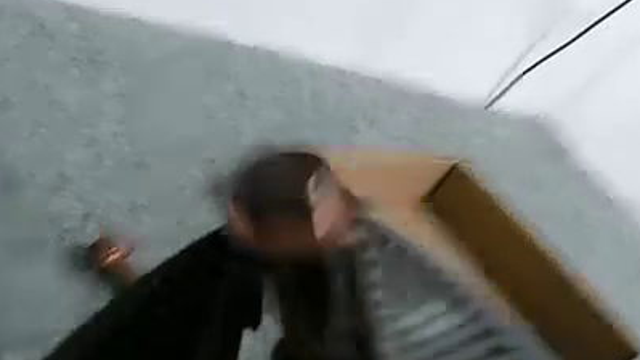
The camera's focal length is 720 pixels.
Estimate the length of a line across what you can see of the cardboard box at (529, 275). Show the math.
Physical size ≈ 17.8 cm
Endpoints: (371, 151), (633, 358)
Size in pixels = √((633 - 371)² + (358 - 151)²) = 334 px
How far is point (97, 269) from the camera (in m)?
0.276
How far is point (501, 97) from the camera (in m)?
0.774
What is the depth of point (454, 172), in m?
0.454
